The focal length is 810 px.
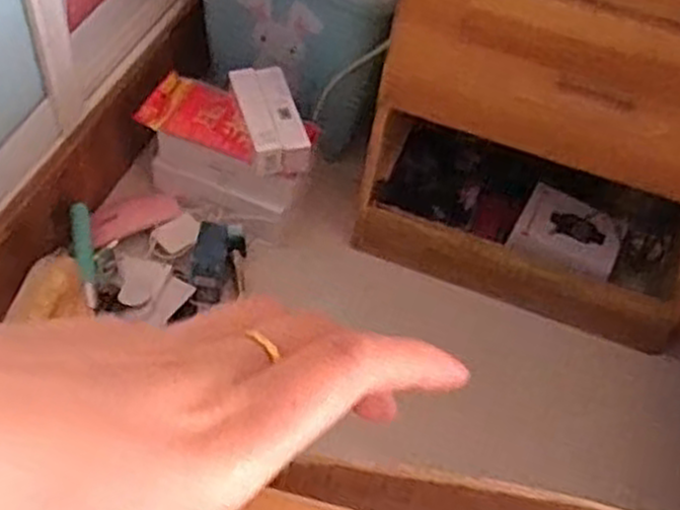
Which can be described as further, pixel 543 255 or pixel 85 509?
pixel 543 255

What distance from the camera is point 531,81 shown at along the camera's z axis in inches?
30.46

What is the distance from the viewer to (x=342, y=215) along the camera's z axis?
1.060 meters

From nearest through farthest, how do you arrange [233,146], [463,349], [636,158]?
[636,158]
[233,146]
[463,349]

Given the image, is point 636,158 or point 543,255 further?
point 543,255

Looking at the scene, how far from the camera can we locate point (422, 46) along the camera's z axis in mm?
777

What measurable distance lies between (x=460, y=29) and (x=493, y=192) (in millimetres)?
348

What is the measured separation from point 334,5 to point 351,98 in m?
0.115

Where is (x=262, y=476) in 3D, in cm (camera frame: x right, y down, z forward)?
(-1.9, 5.4, 19.5)

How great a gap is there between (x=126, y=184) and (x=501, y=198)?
0.488 metres

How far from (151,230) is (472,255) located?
0.391 meters

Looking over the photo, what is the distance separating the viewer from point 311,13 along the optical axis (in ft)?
3.165

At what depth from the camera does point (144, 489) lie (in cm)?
17.7

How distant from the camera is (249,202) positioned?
0.989 meters

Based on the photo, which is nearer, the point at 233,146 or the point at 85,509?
the point at 85,509

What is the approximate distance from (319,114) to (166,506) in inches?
34.04

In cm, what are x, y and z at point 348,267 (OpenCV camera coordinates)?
(1.0, 1.6, 106.5)

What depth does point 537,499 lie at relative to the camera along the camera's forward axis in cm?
25.8

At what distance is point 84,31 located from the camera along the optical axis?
3.106 feet

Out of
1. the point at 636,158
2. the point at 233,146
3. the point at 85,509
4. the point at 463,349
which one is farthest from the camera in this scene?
the point at 463,349

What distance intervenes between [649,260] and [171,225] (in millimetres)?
576

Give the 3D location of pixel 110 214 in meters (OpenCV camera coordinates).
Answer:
(-0.289, -0.051, 1.005)

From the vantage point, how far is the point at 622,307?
3.135ft
